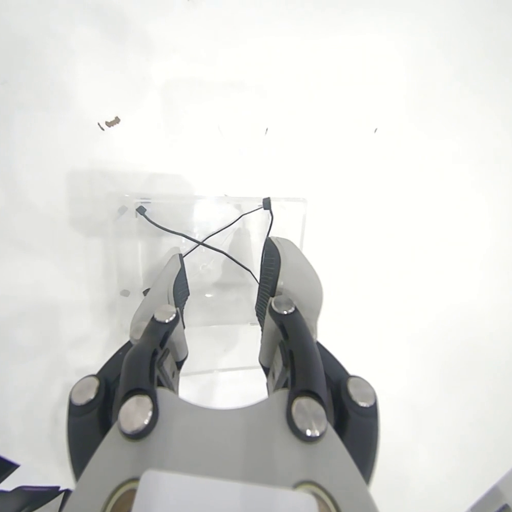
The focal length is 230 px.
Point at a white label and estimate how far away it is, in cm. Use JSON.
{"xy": [172, 506], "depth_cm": 4.5}
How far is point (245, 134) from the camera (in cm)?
14.1
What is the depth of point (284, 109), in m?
0.142
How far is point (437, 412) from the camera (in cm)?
22.2
